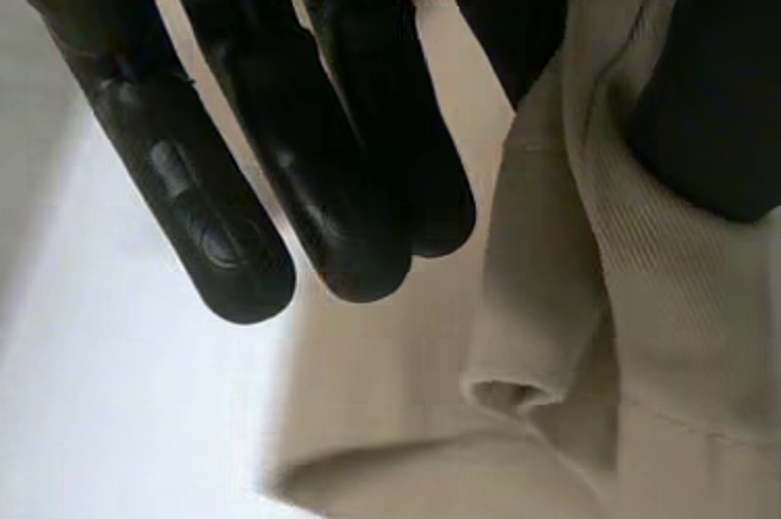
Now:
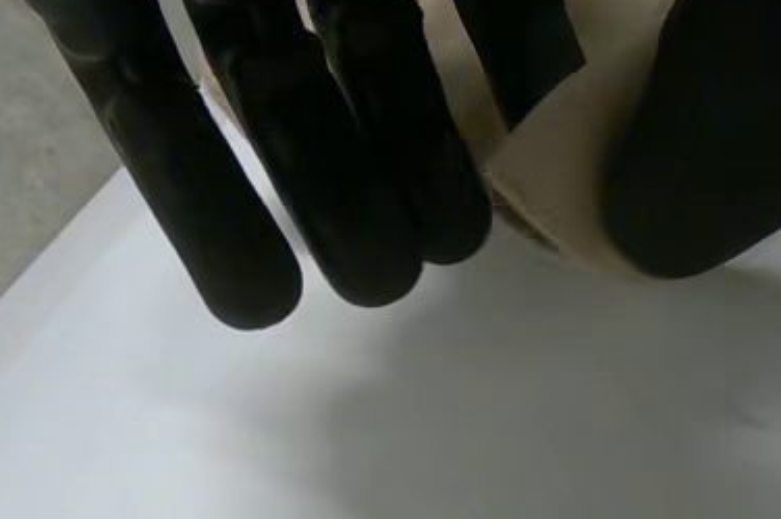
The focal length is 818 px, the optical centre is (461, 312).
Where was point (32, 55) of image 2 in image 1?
[1, 11]
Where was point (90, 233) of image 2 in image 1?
[101, 153]
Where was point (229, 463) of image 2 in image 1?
[227, 333]
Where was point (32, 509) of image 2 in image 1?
[140, 366]
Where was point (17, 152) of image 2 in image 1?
[22, 93]
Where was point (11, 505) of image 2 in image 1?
[127, 365]
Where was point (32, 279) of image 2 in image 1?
[72, 192]
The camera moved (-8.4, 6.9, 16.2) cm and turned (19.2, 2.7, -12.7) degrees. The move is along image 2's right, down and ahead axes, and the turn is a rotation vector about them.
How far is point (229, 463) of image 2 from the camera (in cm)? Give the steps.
In image 1: (227, 333)
Lens distortion: small
With the camera's turn undone = (227, 333) rotated by (-19.2, -2.7, 12.7) degrees = (139, 558)
Disparity in y = 558 - 463 = 95 px
Pixels from centre = 558 - 312 = 246 px
Depth = (focal length * move down - pixels from centre * move ahead) / disparity = (818 * 6.9 - 246 * 16.2) / 95 = (5644.2 - 3985.2) / 95 = 1659 / 95 = 17.5 cm
